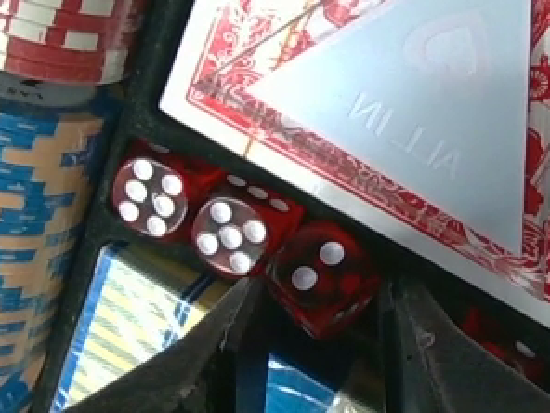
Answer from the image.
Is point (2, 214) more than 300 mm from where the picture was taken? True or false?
false
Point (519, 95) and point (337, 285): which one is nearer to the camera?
point (519, 95)
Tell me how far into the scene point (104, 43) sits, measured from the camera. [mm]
133
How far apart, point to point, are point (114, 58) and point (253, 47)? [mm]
26
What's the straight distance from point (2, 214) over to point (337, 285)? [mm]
65
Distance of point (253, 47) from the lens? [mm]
130
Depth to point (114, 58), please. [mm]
137
